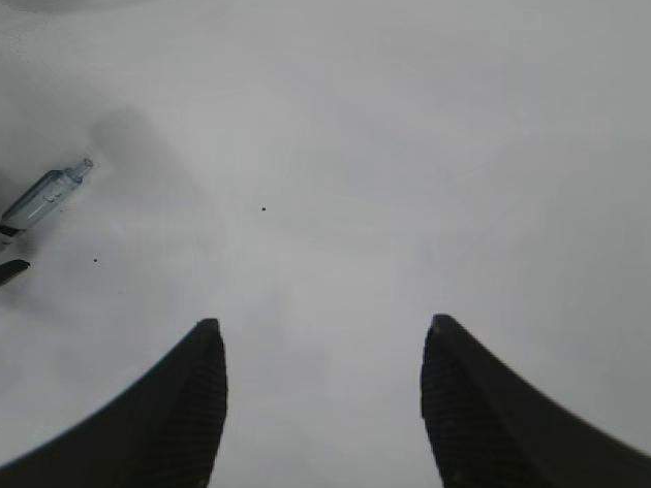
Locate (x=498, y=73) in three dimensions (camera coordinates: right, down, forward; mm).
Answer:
(94, -93, 274)

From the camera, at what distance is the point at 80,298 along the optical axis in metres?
0.305

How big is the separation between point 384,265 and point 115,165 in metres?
0.164

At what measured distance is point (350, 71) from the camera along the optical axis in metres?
0.272

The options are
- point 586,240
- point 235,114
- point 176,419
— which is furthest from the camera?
point 586,240

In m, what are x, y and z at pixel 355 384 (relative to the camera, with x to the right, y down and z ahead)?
(0.019, 0.088, 0.323)

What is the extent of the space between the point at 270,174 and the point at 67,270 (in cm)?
13.2

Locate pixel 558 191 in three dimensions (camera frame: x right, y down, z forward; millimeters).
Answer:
(134, -30, 292)

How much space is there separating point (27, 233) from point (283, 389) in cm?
17.7

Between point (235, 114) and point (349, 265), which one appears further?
point (349, 265)

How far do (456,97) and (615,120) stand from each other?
0.090 meters

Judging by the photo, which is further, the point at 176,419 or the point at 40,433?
the point at 40,433

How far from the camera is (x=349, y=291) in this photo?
30.6 cm

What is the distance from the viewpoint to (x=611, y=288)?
30.9 cm

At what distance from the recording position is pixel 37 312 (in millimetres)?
306

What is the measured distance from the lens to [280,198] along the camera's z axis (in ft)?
0.953

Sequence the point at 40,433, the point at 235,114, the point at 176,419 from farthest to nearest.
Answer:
the point at 40,433, the point at 235,114, the point at 176,419

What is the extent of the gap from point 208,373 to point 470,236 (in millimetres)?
227

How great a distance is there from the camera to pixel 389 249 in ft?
0.983

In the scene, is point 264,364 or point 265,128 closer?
point 265,128

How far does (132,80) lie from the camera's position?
0.893 ft

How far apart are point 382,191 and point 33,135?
0.196m

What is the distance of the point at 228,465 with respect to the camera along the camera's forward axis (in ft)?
1.102
